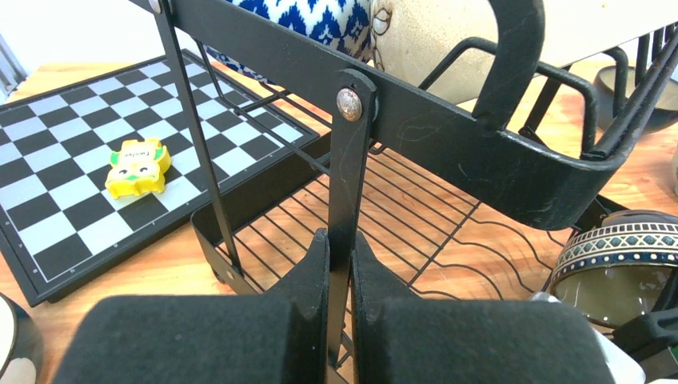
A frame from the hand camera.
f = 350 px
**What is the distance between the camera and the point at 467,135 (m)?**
Approximately 0.072 m.

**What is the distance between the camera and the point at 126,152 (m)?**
Approximately 0.358 m.

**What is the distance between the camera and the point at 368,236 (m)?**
Approximately 0.356 m.

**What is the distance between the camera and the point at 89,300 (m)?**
Approximately 0.289 m.

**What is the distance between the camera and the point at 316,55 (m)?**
Approximately 0.086 m.

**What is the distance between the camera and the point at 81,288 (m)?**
Approximately 0.296 m.

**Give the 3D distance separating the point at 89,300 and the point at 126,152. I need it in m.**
I'd say 0.151 m.

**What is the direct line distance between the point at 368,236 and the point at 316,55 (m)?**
Just about 0.282 m.

